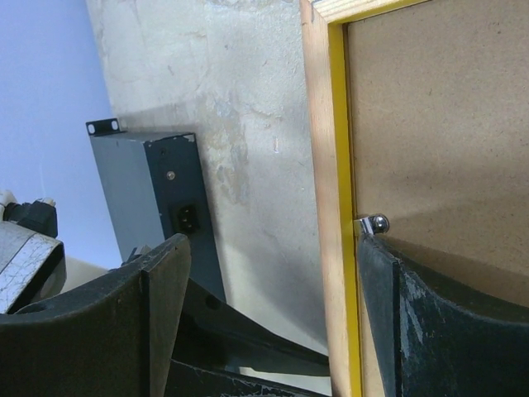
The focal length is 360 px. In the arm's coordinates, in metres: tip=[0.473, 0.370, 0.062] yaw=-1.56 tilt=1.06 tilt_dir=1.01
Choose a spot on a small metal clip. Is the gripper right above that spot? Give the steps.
Small metal clip: at (369, 225)
Where the gripper would land: (321, 225)
Gap right in the image ≈ 0.022 m
Gap up in the image ≈ 0.007 m
Image right, in the arm's axes = (cos(yaw), sin(yaw)) = (cos(-1.56), sin(-1.56)) = (0.011, -1.000)
Image up, in the arm's axes = (-sin(yaw), cos(yaw)) = (1.000, 0.011)
Move = gap right · image right + gap up · image up = 0.022 · (0.011, -1.000) + 0.007 · (1.000, 0.011) = (0.007, -0.022) m
New position = tip + move = (0.473, 0.370) + (0.007, -0.022) = (0.480, 0.348) m
Length of the move = √(0.007² + (-0.022)²) = 0.023 m
Lined up (within 0.02 m)? 0.023 ≥ 0.02, so no
